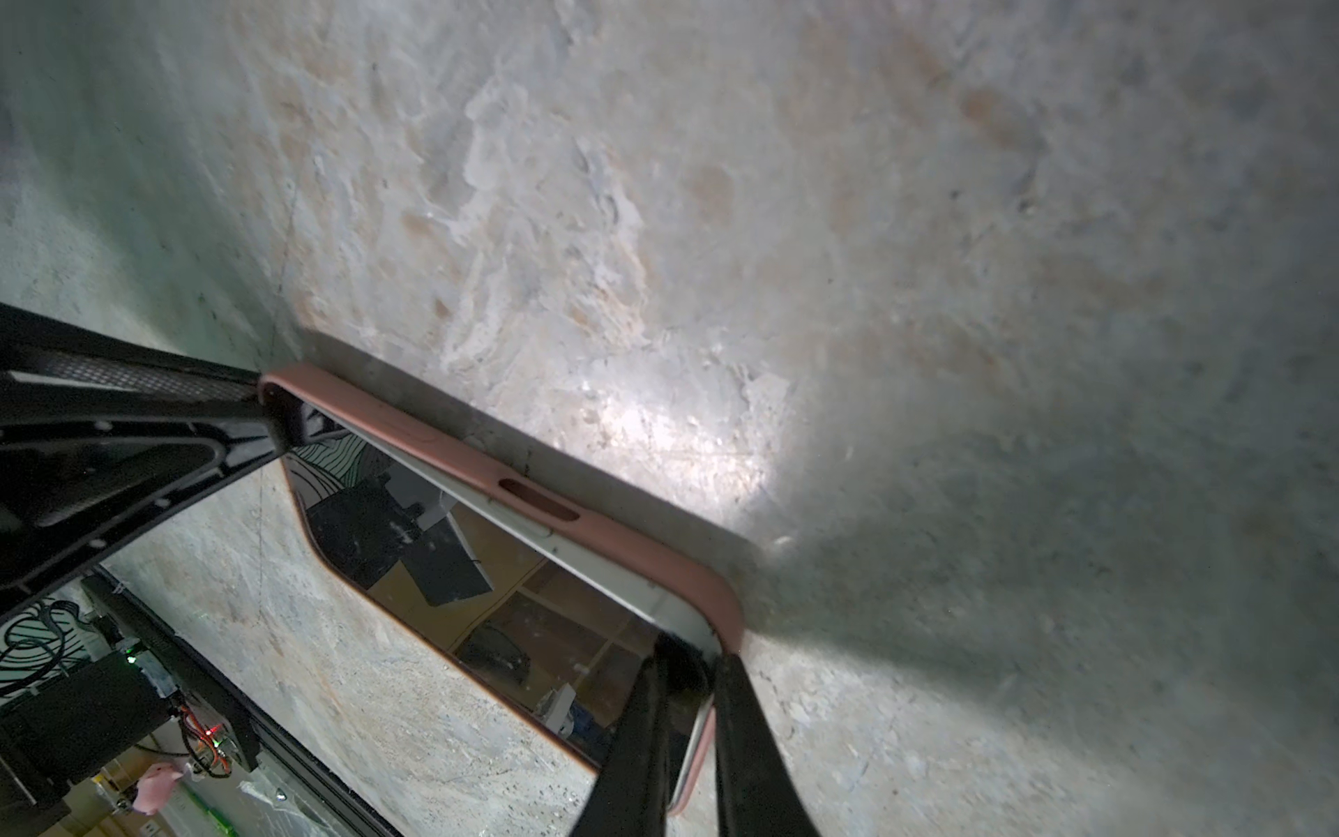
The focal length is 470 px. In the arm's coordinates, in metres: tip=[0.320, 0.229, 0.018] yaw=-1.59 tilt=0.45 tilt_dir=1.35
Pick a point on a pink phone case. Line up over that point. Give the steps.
Pink phone case: pixel (636, 552)
Going straight down, the gripper lands at: (688, 670)
Offset right in the picture ~ -0.015 m
Offset up in the picture ~ 0.018 m
Picture right, in the arm's axes = (cos(yaw), sin(yaw)) = (cos(-1.59), sin(-1.59)) = (-0.019, -1.000)
Picture up, in the arm's axes = (-sin(yaw), cos(yaw)) = (1.000, -0.019)
Move = offset right * picture right + offset up * picture up = -0.015 * (-0.019, -1.000) + 0.018 * (1.000, -0.019) = (0.018, 0.015) m
New position = tip + move = (0.320, 0.229) + (0.018, 0.015) = (0.338, 0.244) m
Distance to move = sqrt(0.018**2 + 0.015**2) = 0.023 m
Lined up already (within 0.02 m)? 0.023 >= 0.02, so no
